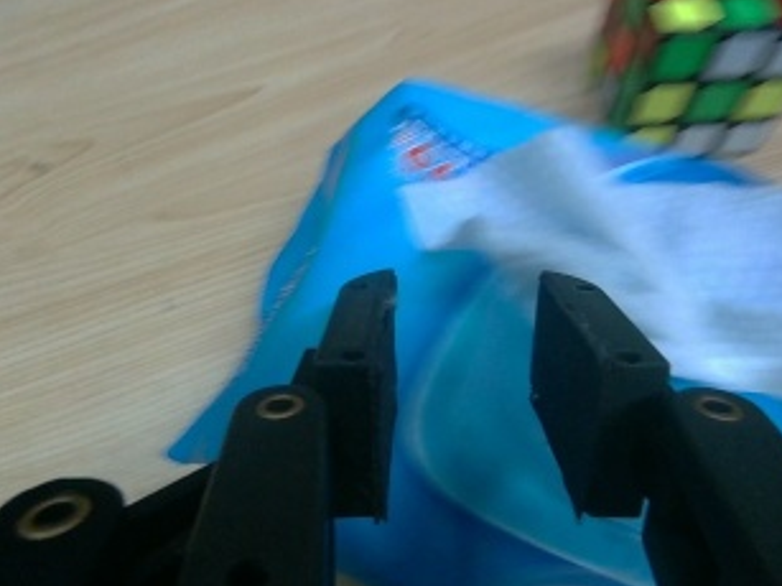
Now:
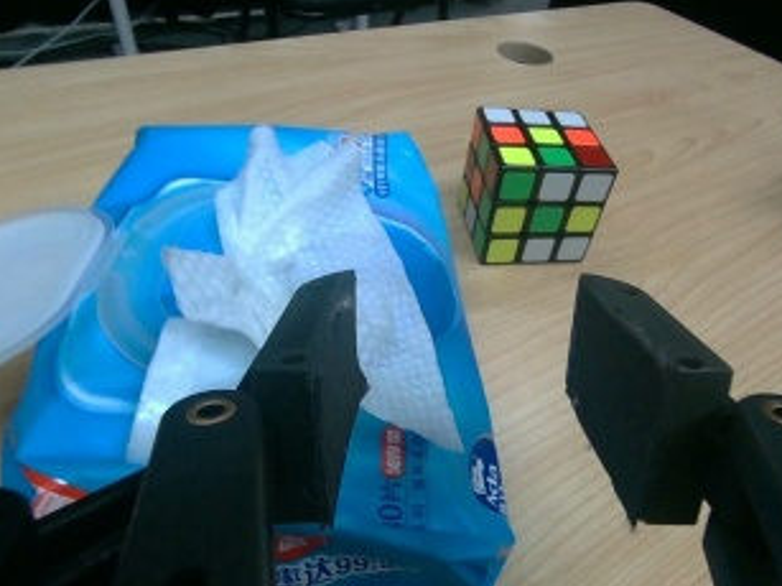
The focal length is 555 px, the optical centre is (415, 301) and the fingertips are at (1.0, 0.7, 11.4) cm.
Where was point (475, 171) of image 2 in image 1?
[622, 29]
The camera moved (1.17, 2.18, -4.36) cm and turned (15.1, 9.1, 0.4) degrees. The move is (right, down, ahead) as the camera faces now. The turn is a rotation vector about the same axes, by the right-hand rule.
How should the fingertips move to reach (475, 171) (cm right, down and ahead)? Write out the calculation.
In image 1: (622, 29)
Lens distortion: small
Corrected for the turn = (622, 29) rotated by (-15.1, -9.1, -0.4) degrees = (512, 200)
Parallax in x = 512 − 475 = 37 px
Pixels from centre = 512 − 415 = 97 px
Depth = (focal length × move right − pixels from centre × move ahead) ÷ parallax = (555 × 1.17 − 97 × (-4.36)) ÷ 37 = (649.35 − (-422.92)) ÷ 37 = 1072.27 ÷ 37 = 29.0 cm
Right of the camera = (x − centre x) × depth ÷ focal length = (475 − 415) × 29.0 ÷ 555 = 3.1 cm
Down from the camera = (y − centre y) × depth ÷ focal length = (171 − 301) × 29.0 ÷ 555 = -6.8 cm
From the fingertips = (right, down, depth) − fingertips = (3.1, -6.8, 29.0) − (1.0, 0.7, 11.4) = (2.1, -7.5, 17.6) cm
Between the fingers? no
